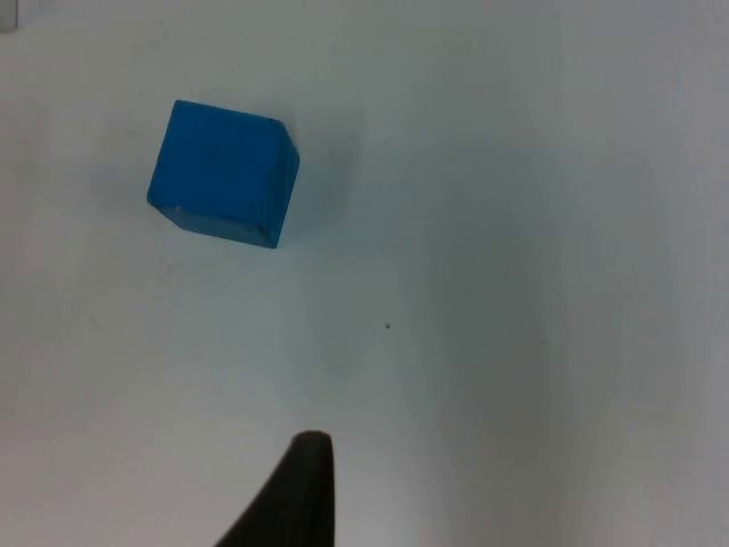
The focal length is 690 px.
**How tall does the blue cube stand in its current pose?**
5 cm

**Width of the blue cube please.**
7 cm

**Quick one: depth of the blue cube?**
30 cm

